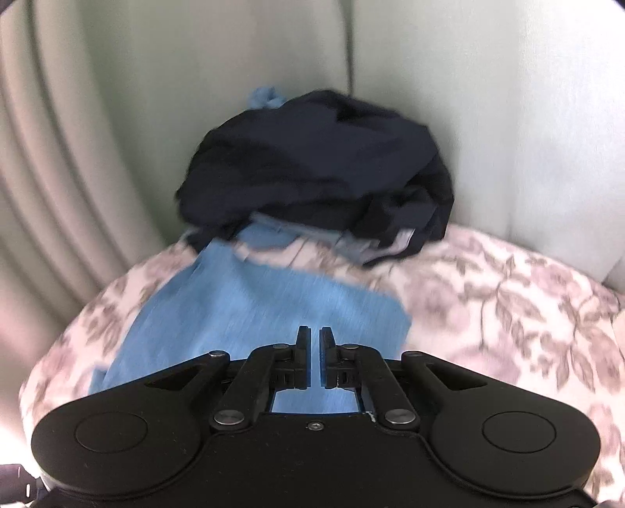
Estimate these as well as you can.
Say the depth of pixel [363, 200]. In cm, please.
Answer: That's 29.2 centimetres.
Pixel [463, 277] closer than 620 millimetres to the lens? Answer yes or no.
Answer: yes
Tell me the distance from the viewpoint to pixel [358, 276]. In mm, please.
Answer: It's roughly 298 millimetres from the lens.
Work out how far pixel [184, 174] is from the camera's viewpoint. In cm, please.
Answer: Roughly 42.3 centimetres from the viewpoint.
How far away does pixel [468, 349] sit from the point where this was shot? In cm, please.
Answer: Depth: 21.7 centimetres.
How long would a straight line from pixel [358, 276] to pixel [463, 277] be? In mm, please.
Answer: Close to 113 millimetres.
